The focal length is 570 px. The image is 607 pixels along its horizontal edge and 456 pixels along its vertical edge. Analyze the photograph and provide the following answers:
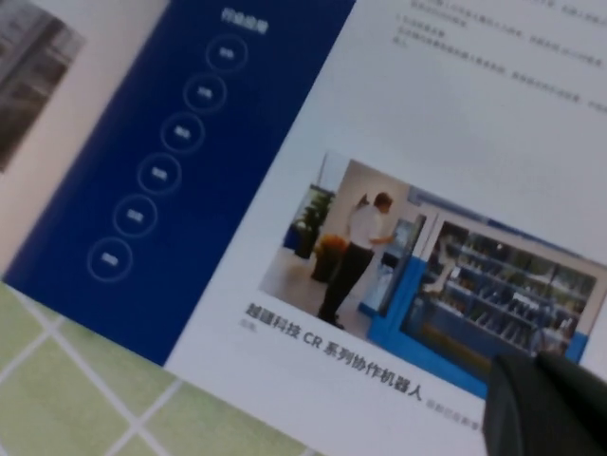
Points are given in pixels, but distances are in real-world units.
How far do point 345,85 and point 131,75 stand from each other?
8.4 cm

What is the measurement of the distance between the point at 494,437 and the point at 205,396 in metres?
0.113

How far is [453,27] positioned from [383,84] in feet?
0.114

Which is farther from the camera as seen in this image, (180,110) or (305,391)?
(180,110)

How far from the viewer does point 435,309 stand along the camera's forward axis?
19.5 cm

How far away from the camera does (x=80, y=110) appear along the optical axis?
0.745 ft

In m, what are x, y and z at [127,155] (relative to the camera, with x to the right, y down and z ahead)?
(-0.066, -0.032, 0.220)

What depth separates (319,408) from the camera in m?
0.192

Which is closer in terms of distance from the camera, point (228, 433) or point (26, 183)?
point (228, 433)

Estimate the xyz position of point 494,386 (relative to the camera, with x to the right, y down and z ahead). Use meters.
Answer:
(0.038, 0.029, 0.114)

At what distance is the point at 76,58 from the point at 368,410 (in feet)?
0.580

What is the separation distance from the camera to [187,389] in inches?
7.87

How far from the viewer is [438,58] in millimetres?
217

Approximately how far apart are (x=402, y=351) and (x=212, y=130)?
0.107m

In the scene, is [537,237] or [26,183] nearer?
[537,237]

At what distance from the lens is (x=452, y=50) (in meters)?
0.218

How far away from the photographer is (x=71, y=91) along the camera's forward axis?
0.754ft

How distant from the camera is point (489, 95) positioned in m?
0.213

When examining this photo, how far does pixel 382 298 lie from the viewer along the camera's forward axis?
0.197 metres

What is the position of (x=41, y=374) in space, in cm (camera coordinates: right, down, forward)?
(-9.3, 4.8, 20.6)

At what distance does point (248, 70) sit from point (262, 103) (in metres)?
0.015
